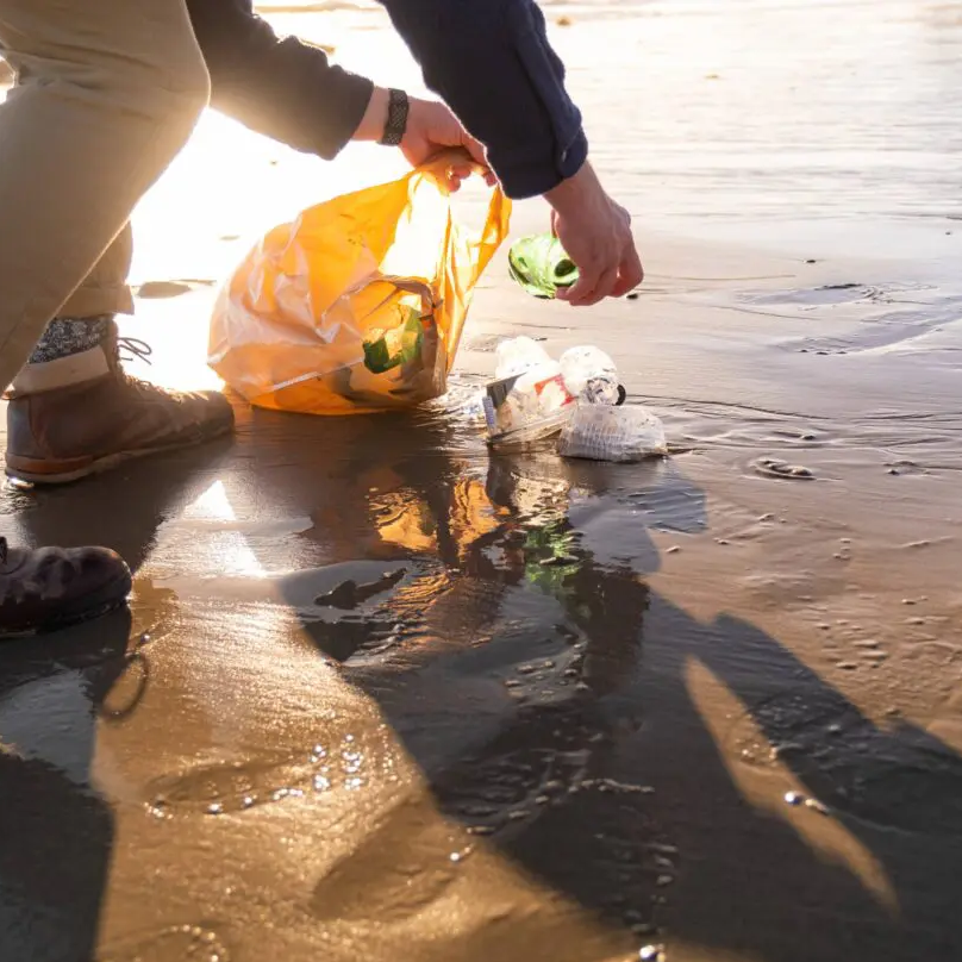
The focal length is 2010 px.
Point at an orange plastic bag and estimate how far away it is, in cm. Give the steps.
Position in the image: (357, 301)
Opposite edges: (230, 386), (505, 198)
Size in pixels = √((505 − 230)² + (386 − 198)²) = 333 px
Physical size ≈ 33.2 cm
Distance from the camera = focal length × physical size ÷ size in pixels = 2010 × 33.2 ÷ 333 = 200.4 cm
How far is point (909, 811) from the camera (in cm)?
127.4
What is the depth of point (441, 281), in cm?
199.4
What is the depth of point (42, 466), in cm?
181.1
